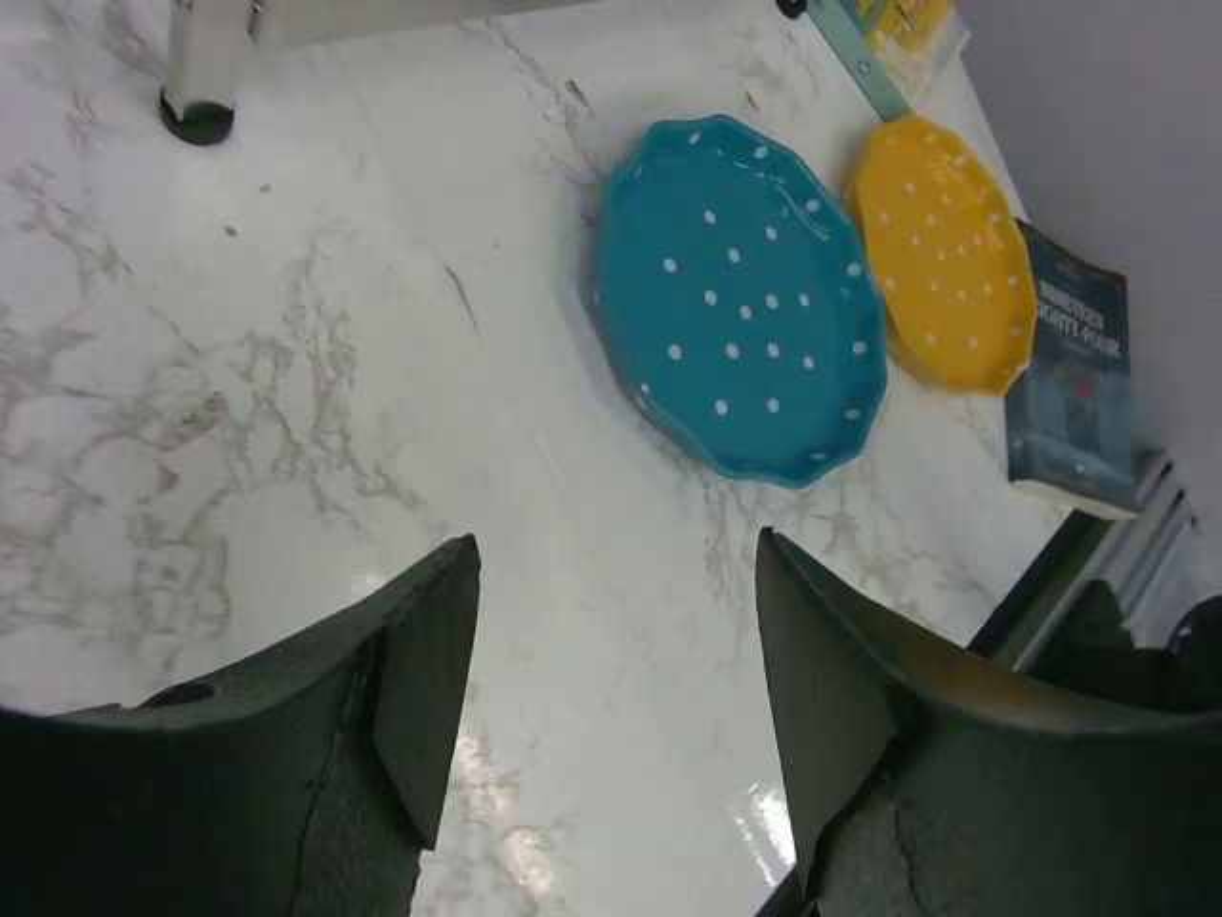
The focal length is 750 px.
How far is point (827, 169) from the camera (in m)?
0.472
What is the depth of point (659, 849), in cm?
31.9
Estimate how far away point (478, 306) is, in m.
0.317
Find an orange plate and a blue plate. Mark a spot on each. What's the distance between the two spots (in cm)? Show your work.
Orange plate: pixel (930, 211), depth ≈ 51.2 cm
Blue plate: pixel (736, 295), depth ≈ 39.1 cm
Gap in the image plane ≈ 17.5 cm
Depth gap = 51.2 − 39.1 = 12.1 cm
Distance = √(gap in the image plane² + depth gap²) = √(17.5² + 12.1²) = 21.3 cm
